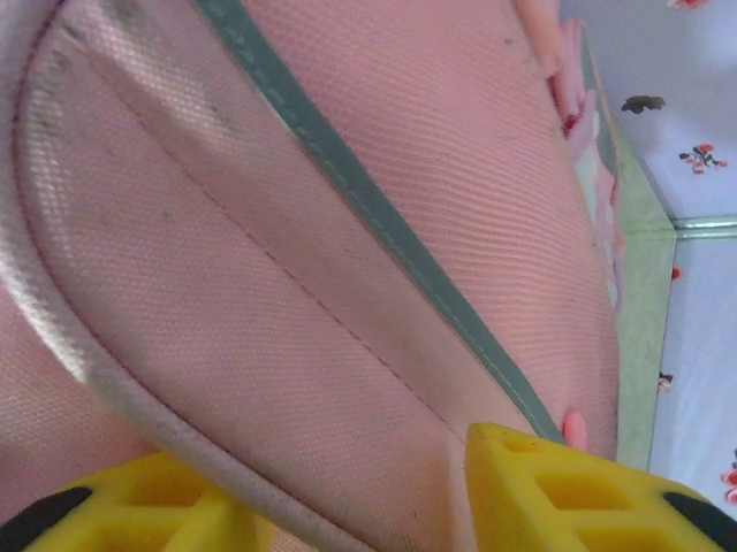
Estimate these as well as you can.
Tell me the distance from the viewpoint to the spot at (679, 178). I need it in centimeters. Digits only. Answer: 61.2
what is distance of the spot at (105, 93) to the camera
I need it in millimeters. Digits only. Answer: 62
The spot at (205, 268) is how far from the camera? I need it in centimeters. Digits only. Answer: 6.9
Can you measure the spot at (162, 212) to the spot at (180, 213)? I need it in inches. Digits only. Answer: 0.1
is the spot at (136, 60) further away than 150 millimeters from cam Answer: No.
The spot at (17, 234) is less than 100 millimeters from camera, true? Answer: Yes.
